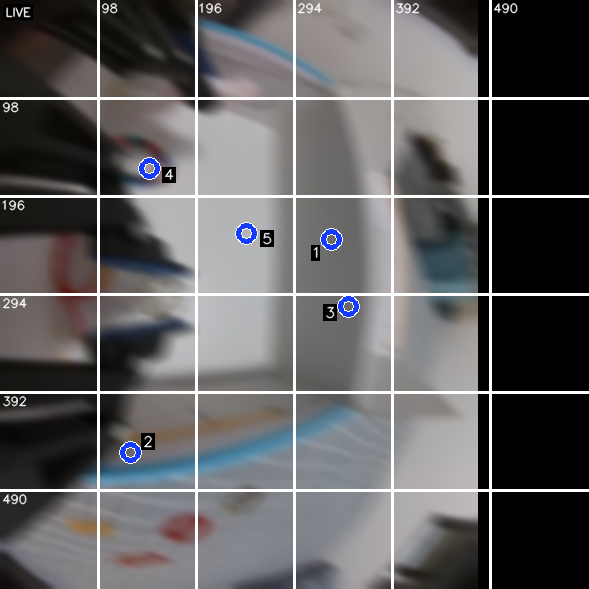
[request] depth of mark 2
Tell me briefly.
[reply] The estimated depth of mark 2 from the camera is 9.1 centimetres.
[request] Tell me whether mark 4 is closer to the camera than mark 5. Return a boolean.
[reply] true
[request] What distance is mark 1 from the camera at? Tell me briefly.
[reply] Along the camera's viewing axis, mark 1 is 18.2 centimetres out.
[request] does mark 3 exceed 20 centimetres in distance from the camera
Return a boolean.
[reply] false
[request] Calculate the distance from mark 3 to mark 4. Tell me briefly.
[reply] From mark 3 to mark 4 it is 21.6 centimetres.
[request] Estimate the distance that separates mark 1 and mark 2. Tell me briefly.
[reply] As the crow flies, mark 1 to mark 2 is 21.3 centimetres.
